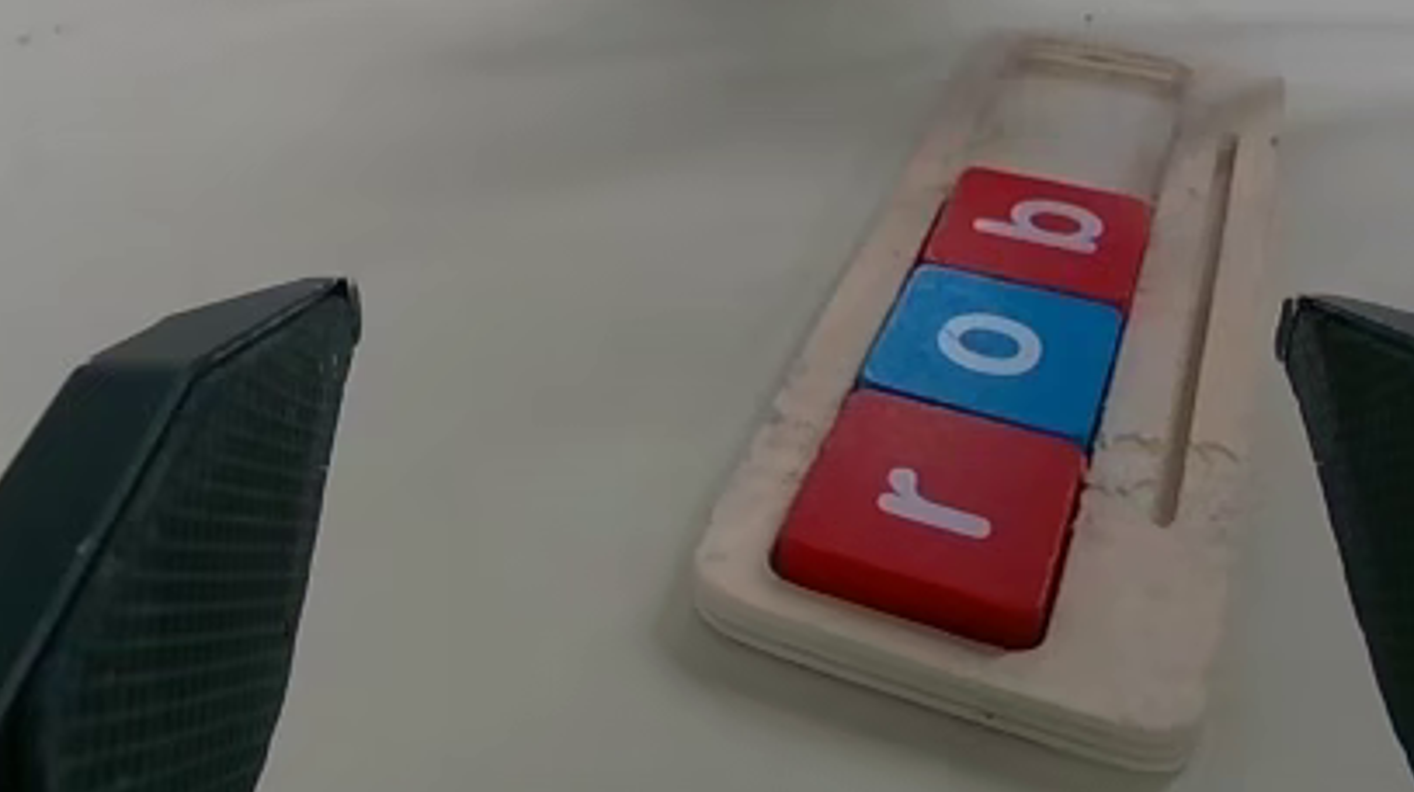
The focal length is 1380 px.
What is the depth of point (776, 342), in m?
0.245
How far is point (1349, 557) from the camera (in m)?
0.096
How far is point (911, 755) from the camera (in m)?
0.172
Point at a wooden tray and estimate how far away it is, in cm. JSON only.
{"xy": [1116, 679], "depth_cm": 17.0}
